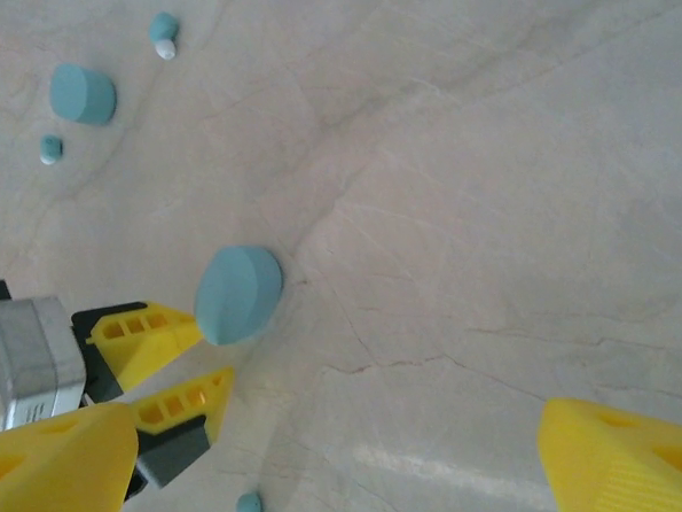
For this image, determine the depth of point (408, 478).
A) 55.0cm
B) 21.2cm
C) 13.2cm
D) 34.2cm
B
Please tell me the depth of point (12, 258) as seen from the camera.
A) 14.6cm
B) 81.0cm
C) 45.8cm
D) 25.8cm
C
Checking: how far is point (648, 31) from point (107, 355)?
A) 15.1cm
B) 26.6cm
B
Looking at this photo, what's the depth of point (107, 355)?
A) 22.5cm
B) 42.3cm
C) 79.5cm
A
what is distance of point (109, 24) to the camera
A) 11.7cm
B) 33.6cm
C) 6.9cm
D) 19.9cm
B
